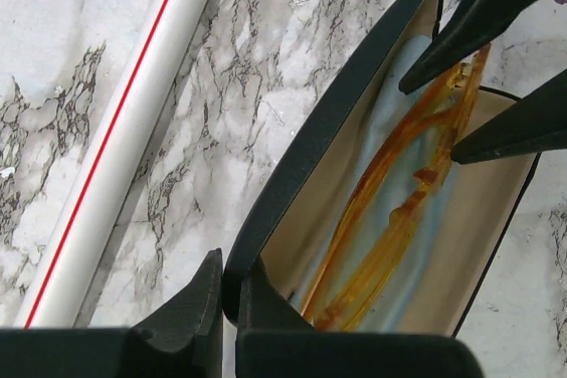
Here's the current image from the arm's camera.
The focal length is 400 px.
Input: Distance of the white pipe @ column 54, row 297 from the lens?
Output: 18.0 cm
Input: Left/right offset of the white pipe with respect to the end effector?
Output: 8.6 cm left
